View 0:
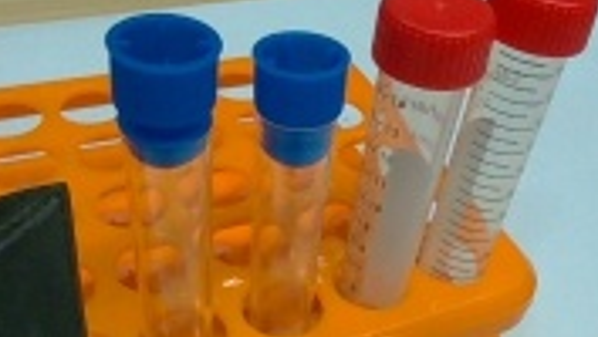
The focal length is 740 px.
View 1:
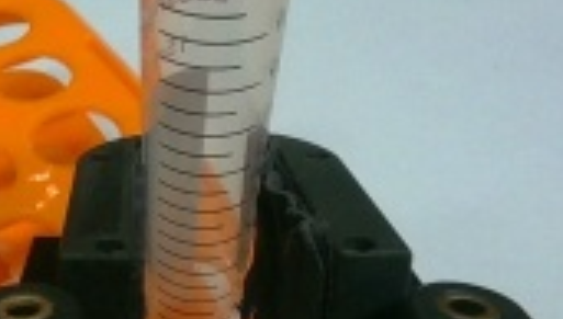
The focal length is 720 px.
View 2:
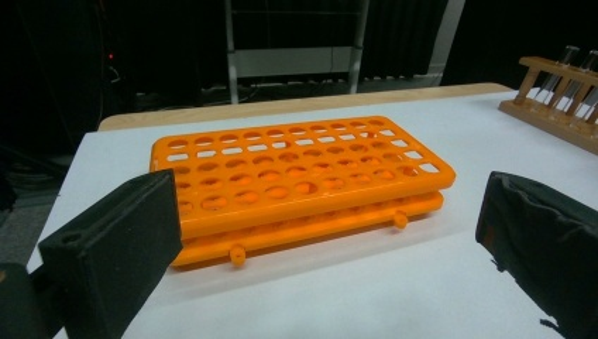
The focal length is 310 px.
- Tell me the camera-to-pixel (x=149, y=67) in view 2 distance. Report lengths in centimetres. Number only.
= 172.3
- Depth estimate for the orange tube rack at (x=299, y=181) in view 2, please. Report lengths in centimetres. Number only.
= 23.7
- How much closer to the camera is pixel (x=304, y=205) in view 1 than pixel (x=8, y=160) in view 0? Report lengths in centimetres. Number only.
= 11.2
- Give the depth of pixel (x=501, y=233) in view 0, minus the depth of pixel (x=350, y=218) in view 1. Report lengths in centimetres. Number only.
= 10.3
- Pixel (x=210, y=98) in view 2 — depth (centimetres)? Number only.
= 204.5
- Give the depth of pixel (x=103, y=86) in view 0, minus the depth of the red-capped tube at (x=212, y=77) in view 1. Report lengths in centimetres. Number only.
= 15.3
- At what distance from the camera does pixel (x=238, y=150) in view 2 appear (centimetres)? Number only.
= 28.4
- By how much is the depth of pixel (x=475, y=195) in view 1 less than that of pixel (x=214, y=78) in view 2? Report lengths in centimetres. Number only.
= 187.9
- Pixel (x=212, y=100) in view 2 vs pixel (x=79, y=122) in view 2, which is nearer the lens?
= pixel (x=79, y=122) in view 2
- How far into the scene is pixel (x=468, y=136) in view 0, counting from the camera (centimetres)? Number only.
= 15.6
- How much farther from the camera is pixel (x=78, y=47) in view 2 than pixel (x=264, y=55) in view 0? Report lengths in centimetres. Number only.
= 99.0
